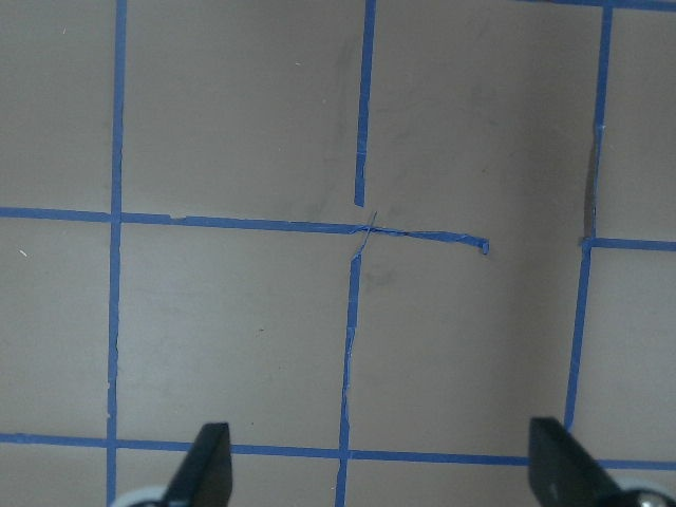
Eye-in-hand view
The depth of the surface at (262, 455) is 51.4 cm.
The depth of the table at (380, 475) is 51.8 cm.
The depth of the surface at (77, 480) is 51.3 cm.
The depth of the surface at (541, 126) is 48.9 cm.
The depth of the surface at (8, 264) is 49.2 cm.
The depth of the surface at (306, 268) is 49.8 cm.
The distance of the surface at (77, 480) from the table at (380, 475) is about 31.9 cm.
